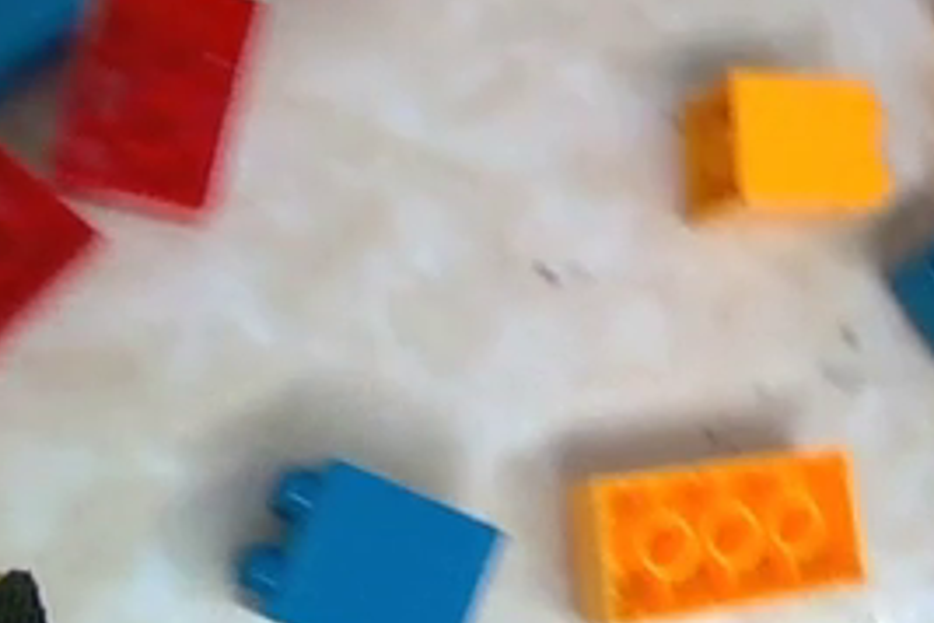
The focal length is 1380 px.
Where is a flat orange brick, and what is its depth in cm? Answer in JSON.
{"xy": [718, 533], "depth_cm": 30.8}
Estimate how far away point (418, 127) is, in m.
0.323
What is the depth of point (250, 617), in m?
0.283
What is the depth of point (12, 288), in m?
0.262
